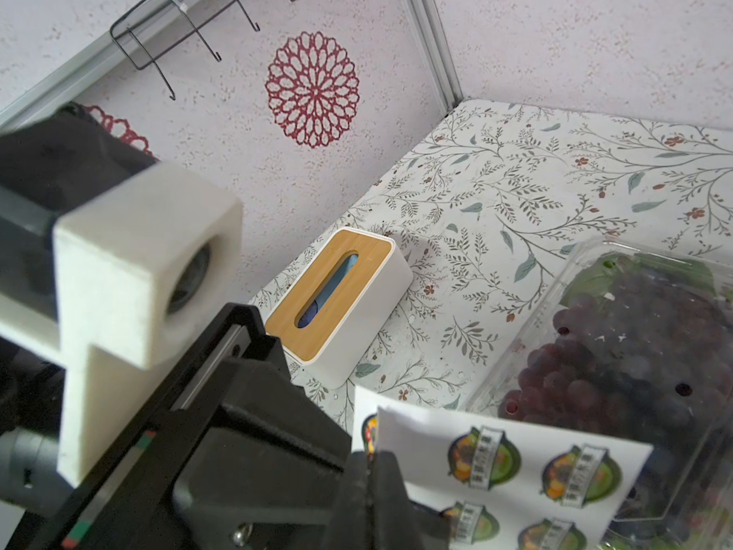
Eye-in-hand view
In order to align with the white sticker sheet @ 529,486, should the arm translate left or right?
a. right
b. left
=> a. right
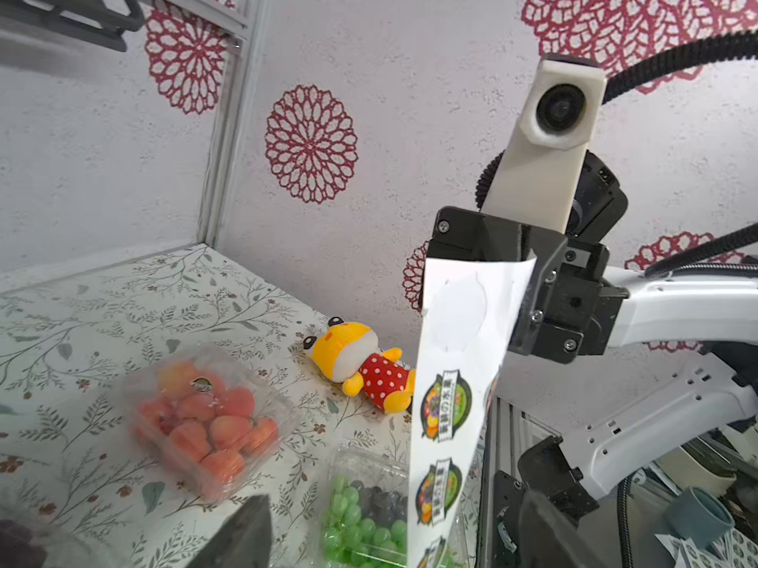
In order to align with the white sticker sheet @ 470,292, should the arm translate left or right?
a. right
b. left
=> a. right
